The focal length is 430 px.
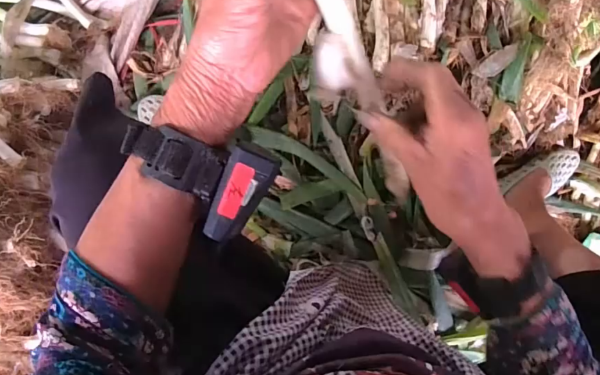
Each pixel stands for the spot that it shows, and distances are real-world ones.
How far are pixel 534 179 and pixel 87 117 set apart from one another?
698 millimetres

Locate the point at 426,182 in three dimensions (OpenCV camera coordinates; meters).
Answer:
(0.087, -0.004, 0.288)

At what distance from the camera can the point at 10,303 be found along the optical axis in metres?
0.466

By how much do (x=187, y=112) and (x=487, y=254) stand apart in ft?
0.735

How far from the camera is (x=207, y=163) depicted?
0.285m

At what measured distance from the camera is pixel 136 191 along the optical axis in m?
0.268

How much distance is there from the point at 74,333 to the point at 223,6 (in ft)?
0.780

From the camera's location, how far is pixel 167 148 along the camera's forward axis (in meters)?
0.265

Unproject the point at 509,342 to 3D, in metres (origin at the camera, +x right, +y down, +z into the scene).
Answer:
(0.161, 0.116, 0.283)

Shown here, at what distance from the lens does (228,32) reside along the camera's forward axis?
251 mm

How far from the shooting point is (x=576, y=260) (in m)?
0.521

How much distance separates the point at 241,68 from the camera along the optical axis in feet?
0.890

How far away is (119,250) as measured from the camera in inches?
10.48

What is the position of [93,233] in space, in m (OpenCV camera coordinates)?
(-0.145, 0.029, 0.273)

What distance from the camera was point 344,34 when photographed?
304 mm
